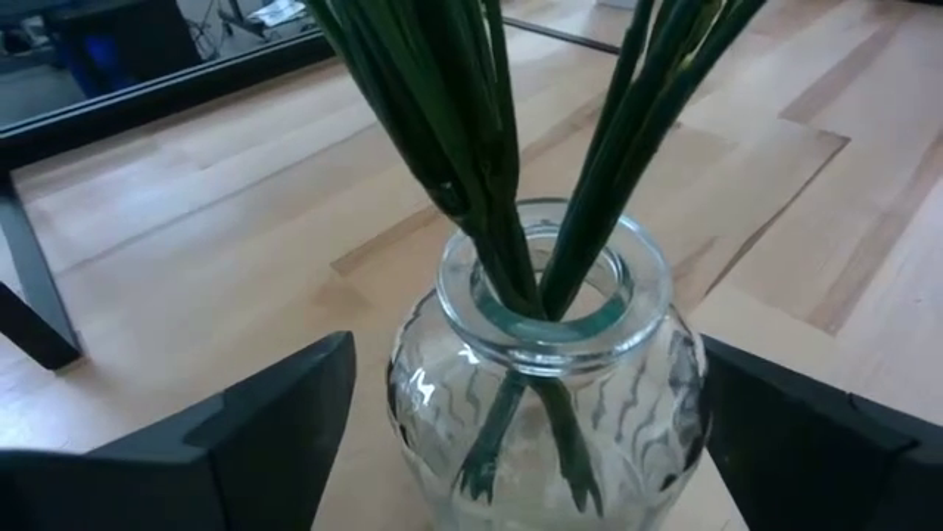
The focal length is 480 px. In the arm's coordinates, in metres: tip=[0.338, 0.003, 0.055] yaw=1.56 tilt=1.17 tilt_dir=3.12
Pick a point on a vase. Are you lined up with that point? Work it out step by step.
Vase: pixel (621, 354)
Going straight down, the gripper lands at: (519, 353)
Offset right in the image ≈ 0.008 m
Offset up in the image ≈ -0.026 m
Image right, in the arm's axes = (cos(yaw), sin(yaw)) = (cos(1.56), sin(1.56)) = (0.011, 1.000)
Image up, in the arm's axes = (-sin(yaw), cos(yaw)) = (-1.000, 0.011)
Move = offset right × image right + offset up × image up = 0.008 × (0.011, 1.000) + (-0.026) × (-1.000, 0.011) = (0.026, 0.008) m
Goal = tip + move = (0.338, 0.003) + (0.026, 0.008) = (0.364, 0.011) m
Distance to move = √(0.026² + 0.008²) = 0.027 m
Lined up (within 0.02 m)? 0.027 ≥ 0.02, so no
